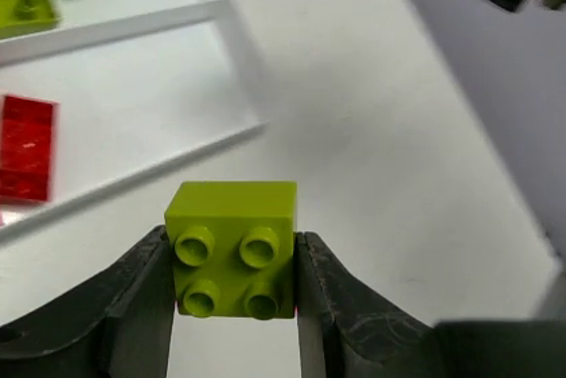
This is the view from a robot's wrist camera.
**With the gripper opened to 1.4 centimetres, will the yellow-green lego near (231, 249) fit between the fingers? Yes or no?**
no

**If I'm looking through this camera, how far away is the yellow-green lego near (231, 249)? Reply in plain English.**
The yellow-green lego near (231, 249) has a depth from the camera of 5.2 inches.

